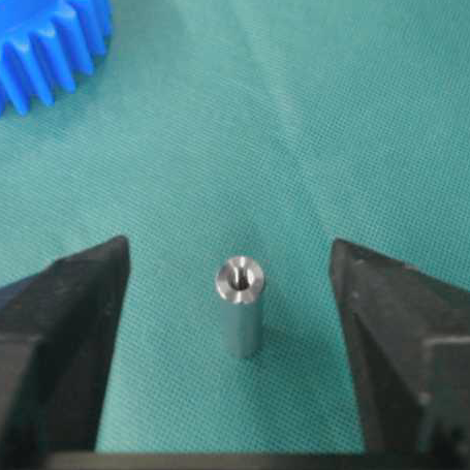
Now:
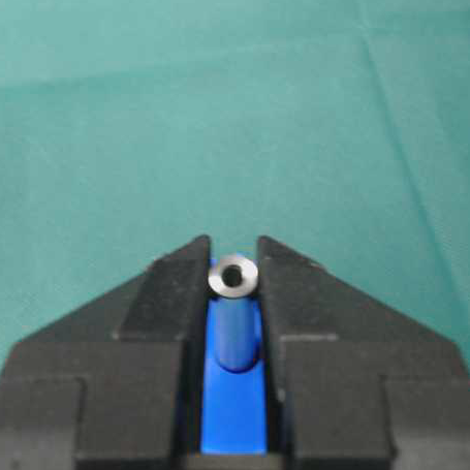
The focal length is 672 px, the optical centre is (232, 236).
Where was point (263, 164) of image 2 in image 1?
out of view
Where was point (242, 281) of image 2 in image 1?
moved
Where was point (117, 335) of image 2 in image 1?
on the gripper
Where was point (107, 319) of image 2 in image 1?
on the gripper
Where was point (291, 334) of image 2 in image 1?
on the gripper
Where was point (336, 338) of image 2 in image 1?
on the gripper
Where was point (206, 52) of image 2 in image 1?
out of view
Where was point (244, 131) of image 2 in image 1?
out of view
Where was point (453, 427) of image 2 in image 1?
on the gripper
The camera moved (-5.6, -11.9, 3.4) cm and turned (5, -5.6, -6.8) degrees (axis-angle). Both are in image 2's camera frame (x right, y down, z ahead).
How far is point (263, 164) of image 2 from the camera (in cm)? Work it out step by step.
Match in image 1: out of view, so can't triangulate
Depth ≈ 28.7 cm
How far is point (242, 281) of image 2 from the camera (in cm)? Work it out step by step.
Match in image 1: it moved, so can't triangulate
Depth ≈ 14.1 cm
